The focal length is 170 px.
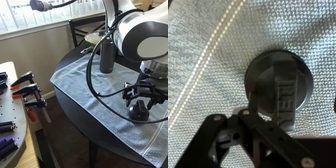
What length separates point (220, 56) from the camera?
22.0 centimetres

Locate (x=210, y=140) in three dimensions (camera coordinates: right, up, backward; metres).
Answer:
(-0.022, -0.030, -0.095)

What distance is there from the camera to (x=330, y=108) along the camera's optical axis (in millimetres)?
239

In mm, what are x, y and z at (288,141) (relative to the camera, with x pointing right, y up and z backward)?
(19, -29, -85)

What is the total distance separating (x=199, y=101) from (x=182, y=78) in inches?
1.49

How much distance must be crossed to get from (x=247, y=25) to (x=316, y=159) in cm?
17.3

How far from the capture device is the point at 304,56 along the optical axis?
8.45 inches

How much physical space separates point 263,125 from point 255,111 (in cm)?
2.9

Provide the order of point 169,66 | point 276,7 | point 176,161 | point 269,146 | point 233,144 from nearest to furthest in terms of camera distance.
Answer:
1. point 269,146
2. point 233,144
3. point 276,7
4. point 169,66
5. point 176,161

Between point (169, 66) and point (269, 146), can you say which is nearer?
point (269, 146)

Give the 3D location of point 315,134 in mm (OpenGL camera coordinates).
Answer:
(97, -77, -252)

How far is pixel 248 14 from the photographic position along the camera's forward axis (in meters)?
0.202

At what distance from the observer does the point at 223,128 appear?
0.111m

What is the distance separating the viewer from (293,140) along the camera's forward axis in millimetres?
85

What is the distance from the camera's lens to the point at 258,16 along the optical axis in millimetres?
203

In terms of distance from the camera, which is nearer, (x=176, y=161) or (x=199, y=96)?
(x=199, y=96)

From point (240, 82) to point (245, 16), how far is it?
82mm

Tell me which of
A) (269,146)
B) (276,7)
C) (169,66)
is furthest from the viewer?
(169,66)

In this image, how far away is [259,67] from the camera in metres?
0.169

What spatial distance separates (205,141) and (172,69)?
0.162m

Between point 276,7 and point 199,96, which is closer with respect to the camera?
point 276,7

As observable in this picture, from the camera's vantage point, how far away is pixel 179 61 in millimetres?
223

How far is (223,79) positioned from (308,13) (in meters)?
0.134
